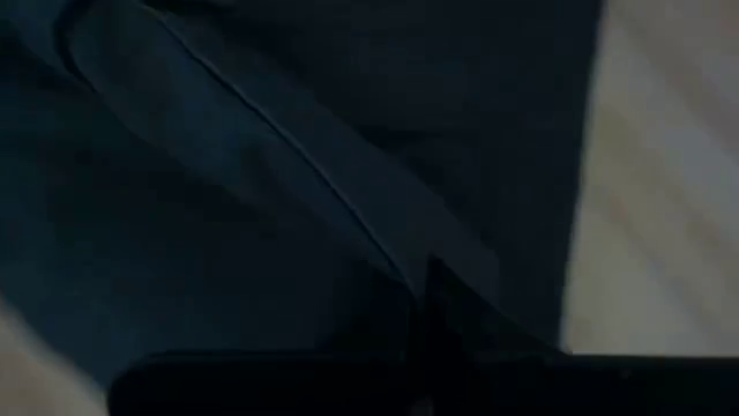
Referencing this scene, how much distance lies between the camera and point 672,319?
0.155 meters

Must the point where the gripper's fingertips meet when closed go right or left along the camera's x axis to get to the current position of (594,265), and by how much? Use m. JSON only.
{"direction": "right", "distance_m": 0.086}

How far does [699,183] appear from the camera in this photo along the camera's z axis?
0.150 metres

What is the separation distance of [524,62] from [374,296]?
5.20 inches

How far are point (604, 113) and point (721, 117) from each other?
0.041m

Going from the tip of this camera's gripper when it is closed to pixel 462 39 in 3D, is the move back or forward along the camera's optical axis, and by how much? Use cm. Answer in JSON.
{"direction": "forward", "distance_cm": 5.3}

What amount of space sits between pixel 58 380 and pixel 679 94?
377 millimetres

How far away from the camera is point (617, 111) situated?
0.156 m

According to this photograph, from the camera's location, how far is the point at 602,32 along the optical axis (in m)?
0.156

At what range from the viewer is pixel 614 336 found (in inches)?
6.34

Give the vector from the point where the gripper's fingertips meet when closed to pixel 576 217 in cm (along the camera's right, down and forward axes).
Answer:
(7.9, -1.5, 5.3)

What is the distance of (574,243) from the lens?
0.536 ft

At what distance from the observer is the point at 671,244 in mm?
154

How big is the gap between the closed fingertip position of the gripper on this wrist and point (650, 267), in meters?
0.117

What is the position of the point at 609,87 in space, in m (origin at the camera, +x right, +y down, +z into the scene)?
(0.100, -0.051, 0.156)

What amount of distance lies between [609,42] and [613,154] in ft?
0.154

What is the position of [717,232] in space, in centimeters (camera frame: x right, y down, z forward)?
(14.0, 0.9, 15.0)

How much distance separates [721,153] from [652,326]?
7.5 cm

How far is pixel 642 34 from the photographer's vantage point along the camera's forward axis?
0.500 feet

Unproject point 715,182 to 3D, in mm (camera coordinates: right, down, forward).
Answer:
(138, -11, 149)

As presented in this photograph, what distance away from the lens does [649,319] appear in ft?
0.516

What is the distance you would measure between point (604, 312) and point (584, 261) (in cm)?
2.3
